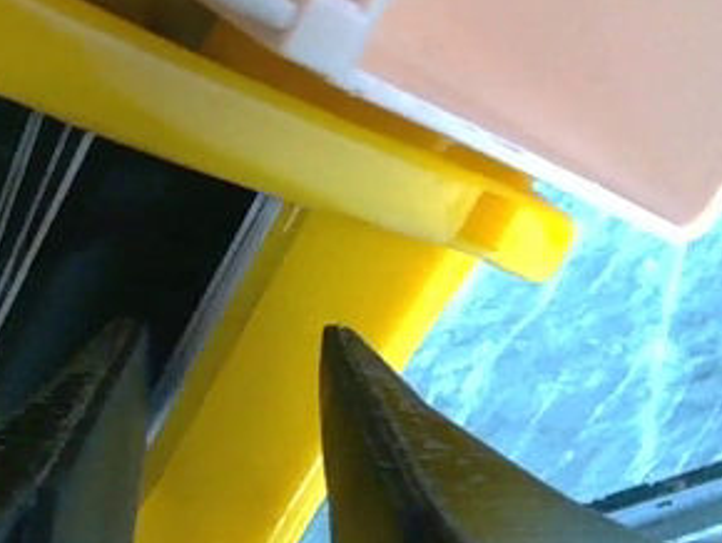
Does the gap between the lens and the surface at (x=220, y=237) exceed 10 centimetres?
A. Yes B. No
A
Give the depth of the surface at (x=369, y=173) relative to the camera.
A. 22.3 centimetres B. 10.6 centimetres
B
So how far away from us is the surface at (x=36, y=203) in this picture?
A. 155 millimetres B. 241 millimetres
A
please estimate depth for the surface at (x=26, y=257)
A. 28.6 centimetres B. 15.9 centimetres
B
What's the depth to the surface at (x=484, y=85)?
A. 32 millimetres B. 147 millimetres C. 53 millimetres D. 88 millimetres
B
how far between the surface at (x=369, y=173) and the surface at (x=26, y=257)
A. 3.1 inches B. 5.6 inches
A
